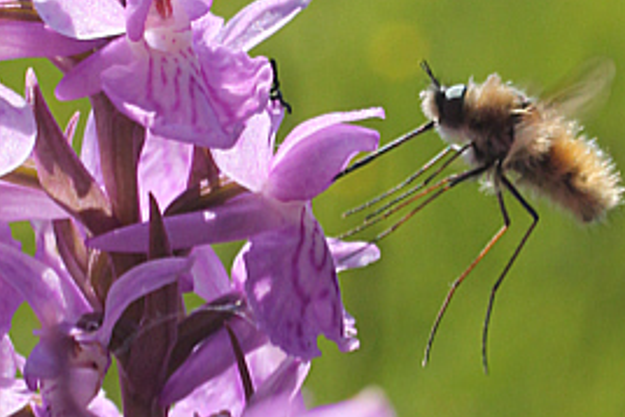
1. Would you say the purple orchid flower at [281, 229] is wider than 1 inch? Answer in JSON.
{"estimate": false}
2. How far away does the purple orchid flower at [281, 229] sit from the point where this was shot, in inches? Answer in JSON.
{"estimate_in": 4.5}
